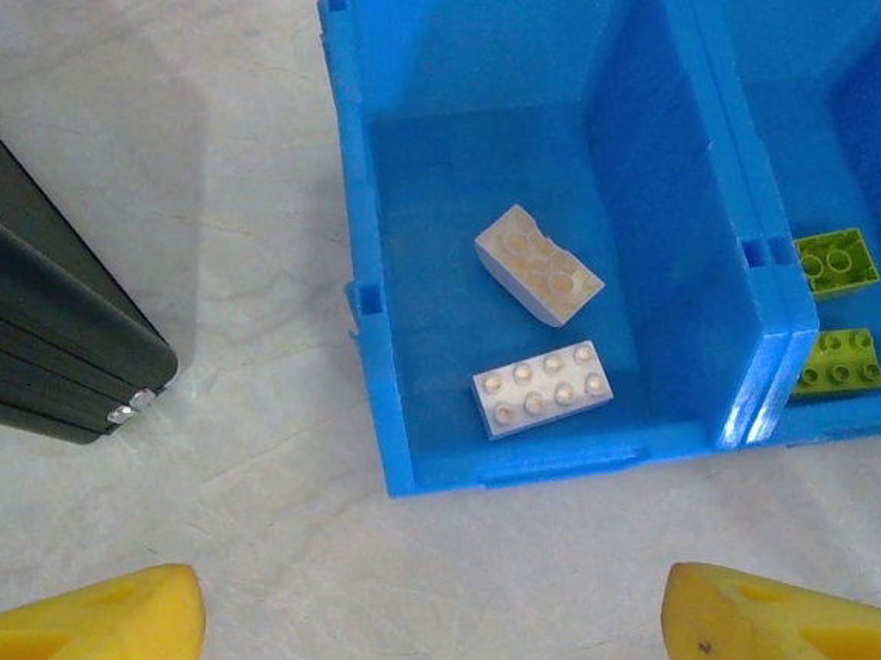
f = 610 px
If the left side of the image is trimmed away right up to the gripper, is the green brick at (837, 260) removed?
no

If the green brick at (837, 260) were exchanged with the cream-white lego at (544, 275), would the green brick at (837, 260) have to travel rightward in the camera's view?
no

